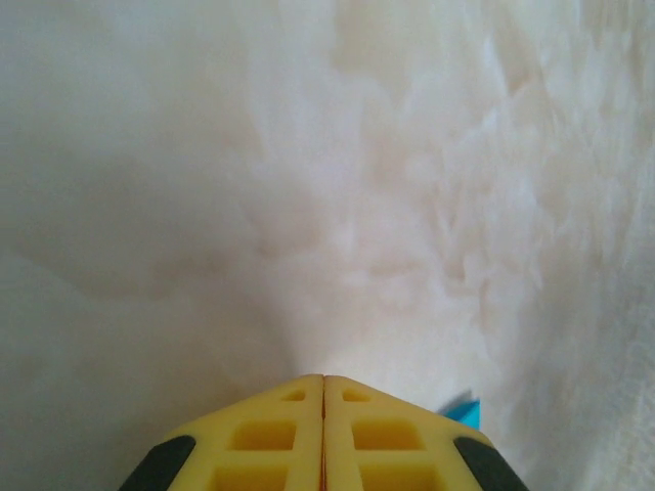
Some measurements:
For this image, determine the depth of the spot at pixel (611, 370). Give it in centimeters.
28
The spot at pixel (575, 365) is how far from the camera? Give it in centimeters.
23
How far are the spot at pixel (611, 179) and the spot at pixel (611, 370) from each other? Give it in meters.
0.13
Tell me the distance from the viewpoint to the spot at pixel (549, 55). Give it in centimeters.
17
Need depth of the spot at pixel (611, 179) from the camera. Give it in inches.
9
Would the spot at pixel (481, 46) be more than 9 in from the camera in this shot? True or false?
false
